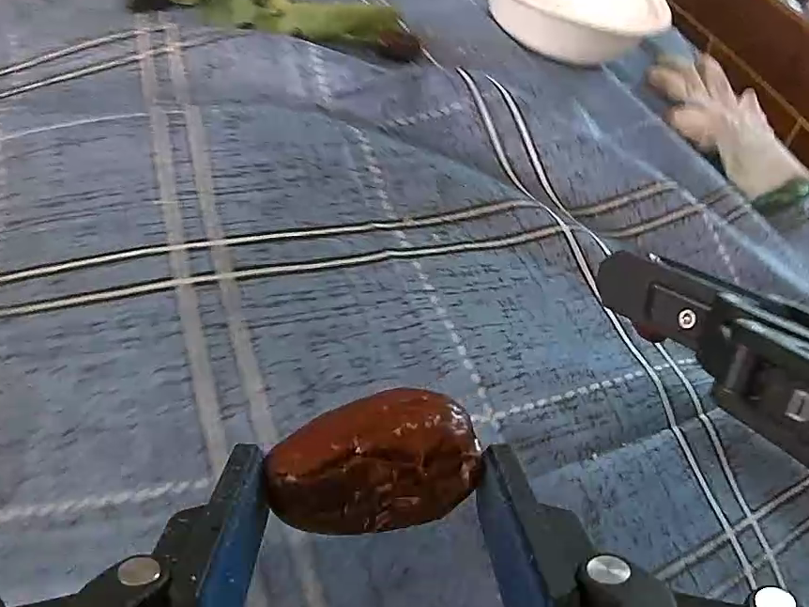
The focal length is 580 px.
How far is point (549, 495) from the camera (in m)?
0.161
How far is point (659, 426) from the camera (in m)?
0.185
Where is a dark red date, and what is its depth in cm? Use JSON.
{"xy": [373, 474], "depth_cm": 10.9}
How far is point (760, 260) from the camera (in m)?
0.230
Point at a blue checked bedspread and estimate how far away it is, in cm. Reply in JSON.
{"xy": [282, 164], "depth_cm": 22.4}
